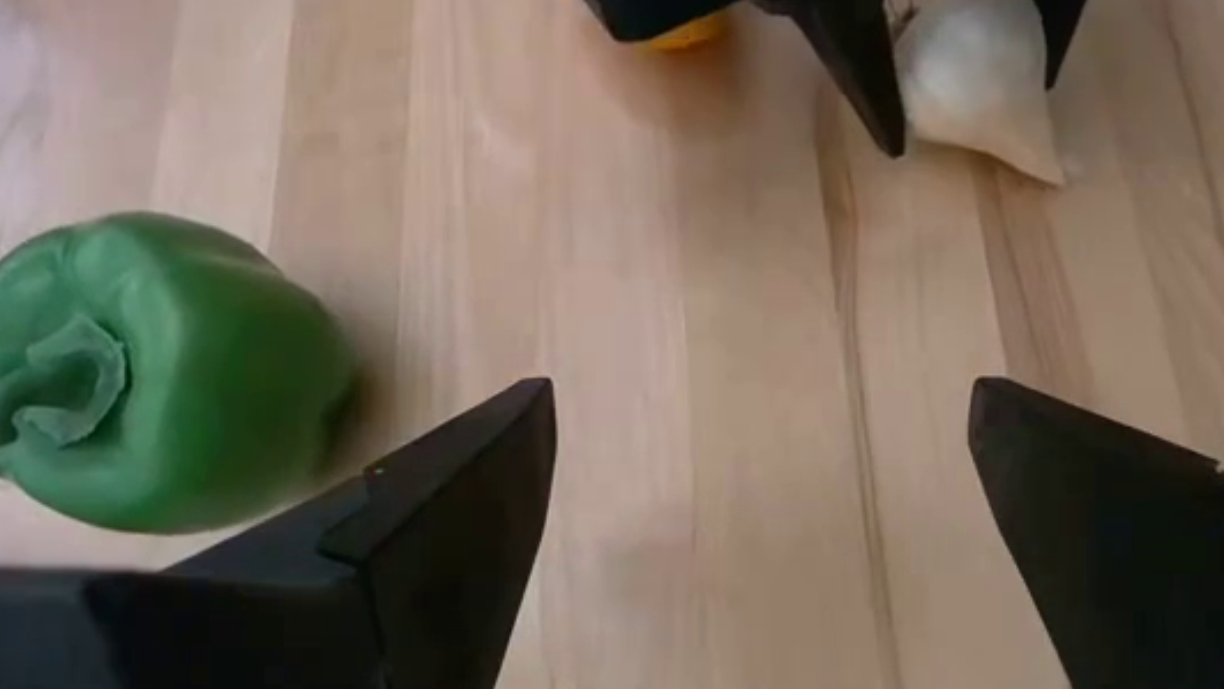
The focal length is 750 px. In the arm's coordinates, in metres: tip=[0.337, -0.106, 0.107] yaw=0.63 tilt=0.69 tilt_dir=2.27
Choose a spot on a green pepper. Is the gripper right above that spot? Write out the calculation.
Green pepper: pixel (153, 365)
Spot straight below the gripper: (754, 492)
Offset right in the picture ≈ -0.131 m
Offset up in the picture ≈ 0.020 m
Picture right, in the arm's axes = (cos(yaw), sin(yaw)) = (cos(0.63), sin(0.63)) = (0.808, 0.589)
Picture up, in the arm's axes = (-sin(yaw), cos(yaw)) = (-0.589, 0.808)
Move = offset right × picture right + offset up × picture up = -0.131 × (0.808, 0.589) + 0.020 × (-0.589, 0.808) = (-0.118, -0.061) m
New position = tip + move = (0.337, -0.106) + (-0.118, -0.061) = (0.219, -0.167) m
Distance to move = √((-0.118)² + (-0.061)²) = 0.133 m
Lined up (within 0.02 m)? 0.133 ≥ 0.02, so no
